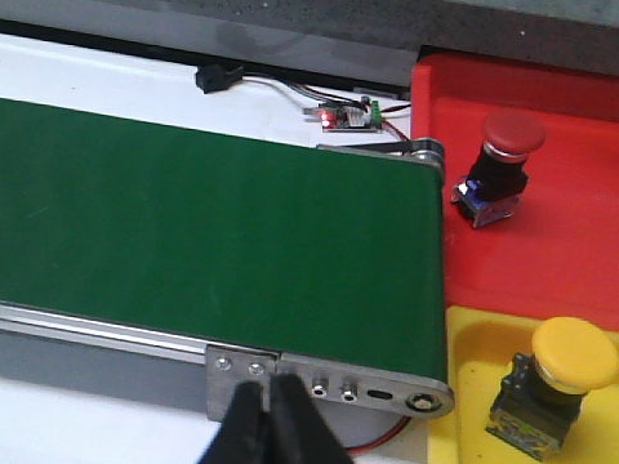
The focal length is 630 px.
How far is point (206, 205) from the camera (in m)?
0.347
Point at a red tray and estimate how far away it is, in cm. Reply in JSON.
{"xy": [589, 244], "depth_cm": 43.5}
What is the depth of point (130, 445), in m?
0.328
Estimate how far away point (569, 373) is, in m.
0.281
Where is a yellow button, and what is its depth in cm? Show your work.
Position in the image: (578, 357)
Endpoints: (534, 355), (618, 355)
Size in pixels = 618 - 534 = 84 px
True size: about 3.7 cm
Distance = focal length * true size / size in pixels = 630 * 3.7 / 84 = 27.8 cm
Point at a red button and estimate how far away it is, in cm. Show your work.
Position in the image: (515, 132)
Endpoints: (484, 131), (544, 131)
Size in pixels = 544 - 484 = 60 px
True size: about 3.6 cm
Distance = focal length * true size / size in pixels = 630 * 3.6 / 60 = 37.8 cm
